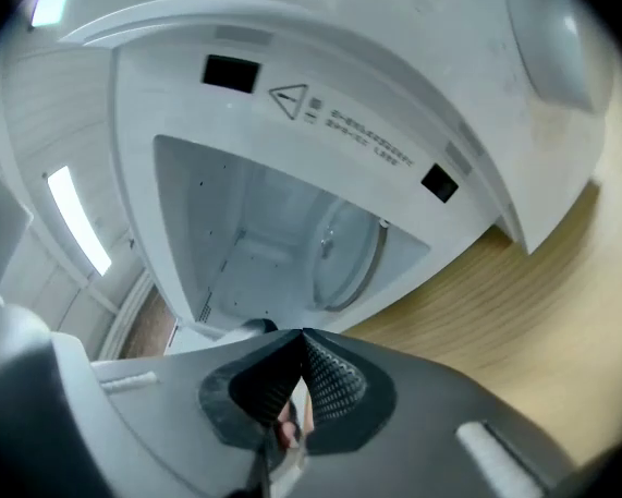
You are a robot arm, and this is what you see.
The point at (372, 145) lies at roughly six centimetres from the camera.
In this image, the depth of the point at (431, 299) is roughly thirteen centimetres.
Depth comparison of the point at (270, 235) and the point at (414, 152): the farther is the point at (270, 235).
